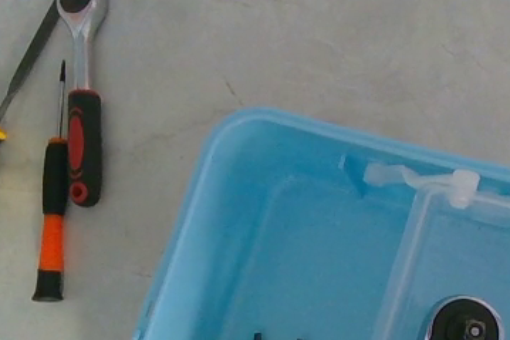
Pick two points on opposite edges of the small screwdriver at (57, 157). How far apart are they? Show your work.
True span ≈ 14.5 cm
Endpoints: (47, 300), (64, 61)
Span in pixels = √((64 - 47)² + (300 - 61)²) = 240 px
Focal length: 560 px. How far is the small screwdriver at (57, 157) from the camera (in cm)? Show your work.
Distance from the camera = focal length · true span / span in pixels = 560 · 14.5 / 240 = 33.8 cm
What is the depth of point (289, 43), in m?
0.314
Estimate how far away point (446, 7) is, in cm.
29.9
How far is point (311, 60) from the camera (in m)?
0.310
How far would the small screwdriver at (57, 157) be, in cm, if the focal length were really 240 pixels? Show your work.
Distance from the camera = focal length · true span / span in pixels = 240 · 14.5 / 240 = 14.5 cm
